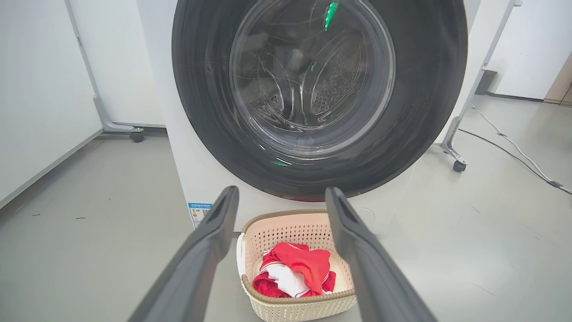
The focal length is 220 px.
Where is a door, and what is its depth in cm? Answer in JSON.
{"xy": [424, 89], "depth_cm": 36.6}
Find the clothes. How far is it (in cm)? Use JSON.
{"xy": [299, 264], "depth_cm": 47.6}
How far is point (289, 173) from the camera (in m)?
0.489
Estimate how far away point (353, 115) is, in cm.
47.8
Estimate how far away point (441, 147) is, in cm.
120.8
